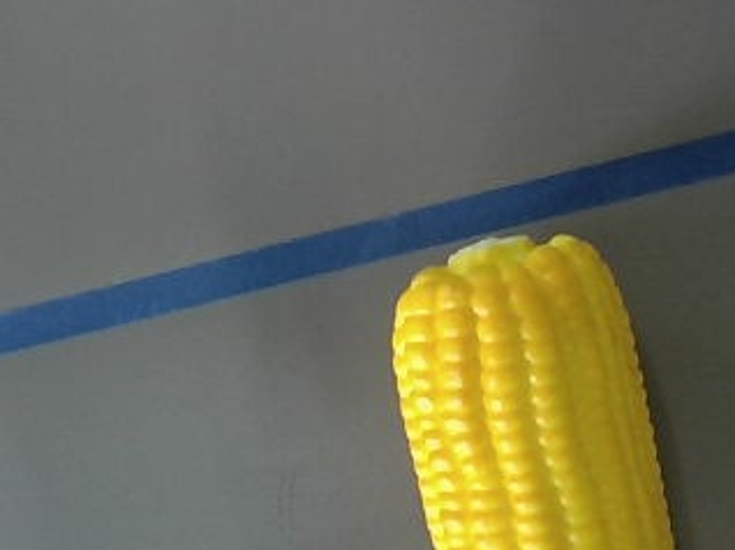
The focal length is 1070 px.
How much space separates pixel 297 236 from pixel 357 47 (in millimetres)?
47

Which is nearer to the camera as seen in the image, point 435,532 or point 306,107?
point 435,532

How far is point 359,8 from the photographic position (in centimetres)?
25.0

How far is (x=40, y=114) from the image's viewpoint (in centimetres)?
25.6

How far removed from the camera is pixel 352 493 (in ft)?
0.828

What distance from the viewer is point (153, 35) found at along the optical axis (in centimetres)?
25.4

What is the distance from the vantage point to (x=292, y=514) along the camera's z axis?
253 mm

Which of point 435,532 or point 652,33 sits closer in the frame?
point 435,532

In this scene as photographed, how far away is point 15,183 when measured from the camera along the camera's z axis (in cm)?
25.6

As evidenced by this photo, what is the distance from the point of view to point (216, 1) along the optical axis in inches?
9.94

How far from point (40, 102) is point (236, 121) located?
1.87 inches

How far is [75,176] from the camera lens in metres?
0.255

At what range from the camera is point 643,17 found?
0.807 ft

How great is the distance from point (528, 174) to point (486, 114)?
0.67 inches

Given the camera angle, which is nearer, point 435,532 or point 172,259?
point 435,532

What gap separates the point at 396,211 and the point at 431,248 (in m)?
0.012

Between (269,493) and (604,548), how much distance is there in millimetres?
81

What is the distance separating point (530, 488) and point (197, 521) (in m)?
0.085

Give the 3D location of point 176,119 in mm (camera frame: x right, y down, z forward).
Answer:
(-45, -37, 253)

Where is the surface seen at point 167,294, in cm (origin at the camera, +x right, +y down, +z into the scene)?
(-4.7, 0.5, 25.4)

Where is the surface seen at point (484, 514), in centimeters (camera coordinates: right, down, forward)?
(2.3, 4.8, 21.5)
